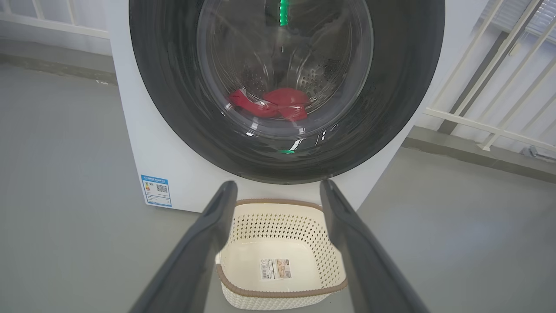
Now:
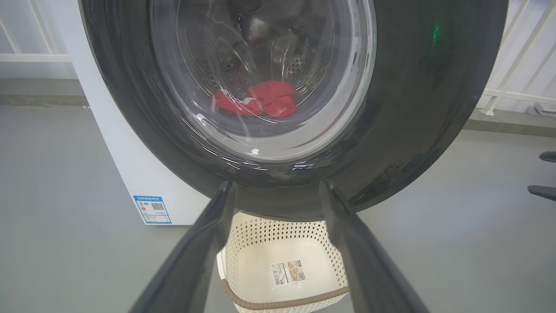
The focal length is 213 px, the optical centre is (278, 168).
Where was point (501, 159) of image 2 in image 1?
[490, 194]
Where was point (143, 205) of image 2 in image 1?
[148, 185]
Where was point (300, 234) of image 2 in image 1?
[292, 235]
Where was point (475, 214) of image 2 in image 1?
[458, 241]
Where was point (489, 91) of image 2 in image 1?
[489, 127]
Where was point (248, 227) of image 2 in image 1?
[245, 221]
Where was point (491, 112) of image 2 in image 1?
[487, 147]
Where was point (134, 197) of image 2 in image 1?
[141, 176]
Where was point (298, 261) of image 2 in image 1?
[286, 260]
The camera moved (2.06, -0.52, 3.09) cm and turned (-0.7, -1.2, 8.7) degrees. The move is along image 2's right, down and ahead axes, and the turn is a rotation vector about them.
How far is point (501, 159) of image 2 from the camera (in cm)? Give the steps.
In image 1: (490, 194)
Lens distortion: too large to triangulate
Estimated depth: about 108.5 cm
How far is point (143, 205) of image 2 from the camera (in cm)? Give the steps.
In image 1: (148, 185)
Lens distortion: small
Corrected for the turn = (148, 185) rotated by (0.7, 1.2, -8.7) degrees = (158, 201)
Disparity in x = 158 - 143 = 15 px
Pixels from centre = 158 - 278 = -120 px
Depth = (focal length * move right - pixels from centre * move ahead) / disparity = (213 * 2.06 - (-120) * 3.09) / 15 = (438.78 - (-370.8)) / 15 = 809.58 / 15 = 54.0 cm
